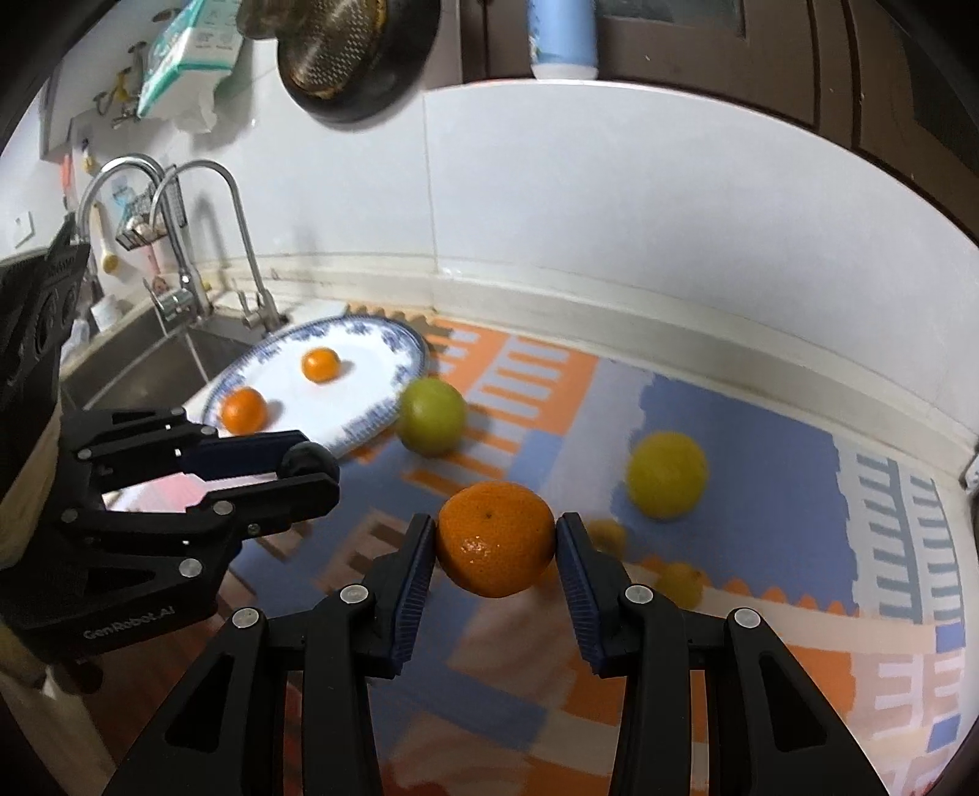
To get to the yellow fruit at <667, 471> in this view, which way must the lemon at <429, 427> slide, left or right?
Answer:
right
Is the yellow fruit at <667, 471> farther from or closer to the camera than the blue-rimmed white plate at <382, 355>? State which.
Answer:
closer
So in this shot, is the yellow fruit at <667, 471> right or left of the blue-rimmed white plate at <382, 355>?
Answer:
right
